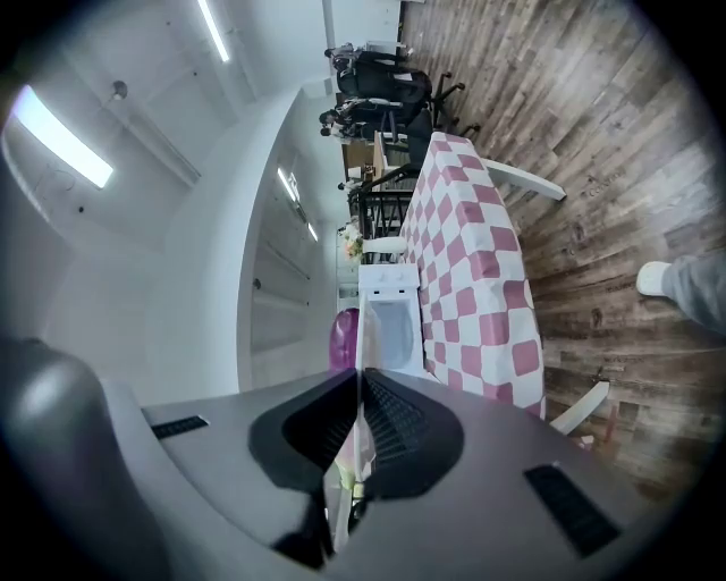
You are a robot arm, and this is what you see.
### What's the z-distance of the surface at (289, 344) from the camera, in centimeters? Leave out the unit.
464.1

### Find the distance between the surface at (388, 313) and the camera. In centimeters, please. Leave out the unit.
72.7

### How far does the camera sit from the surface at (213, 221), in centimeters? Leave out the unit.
157.4

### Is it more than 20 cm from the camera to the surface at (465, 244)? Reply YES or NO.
YES

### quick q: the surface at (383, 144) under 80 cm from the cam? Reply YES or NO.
NO

